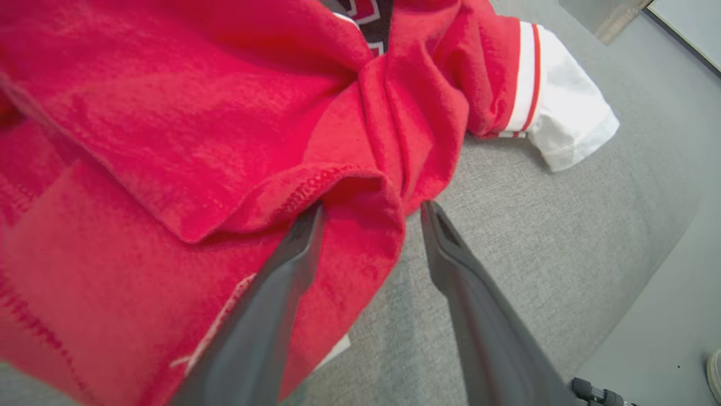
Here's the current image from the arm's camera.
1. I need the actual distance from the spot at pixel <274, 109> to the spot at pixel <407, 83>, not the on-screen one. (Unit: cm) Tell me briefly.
Close to 6.0 centimetres.
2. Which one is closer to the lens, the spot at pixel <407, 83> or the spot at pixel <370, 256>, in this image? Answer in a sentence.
The spot at pixel <370, 256> is nearer.
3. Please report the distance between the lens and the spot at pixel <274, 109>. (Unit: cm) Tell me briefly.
Around 11.6 centimetres.
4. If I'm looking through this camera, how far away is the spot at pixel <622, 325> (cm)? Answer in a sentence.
That's 17.1 centimetres.
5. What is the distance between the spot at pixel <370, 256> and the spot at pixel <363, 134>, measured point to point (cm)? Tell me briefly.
About 5.3 centimetres apart.
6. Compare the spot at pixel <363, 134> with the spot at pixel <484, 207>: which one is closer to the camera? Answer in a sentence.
The nearer one is the spot at pixel <363, 134>.
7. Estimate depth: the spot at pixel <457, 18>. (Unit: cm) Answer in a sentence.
I'd say 13.2 centimetres.
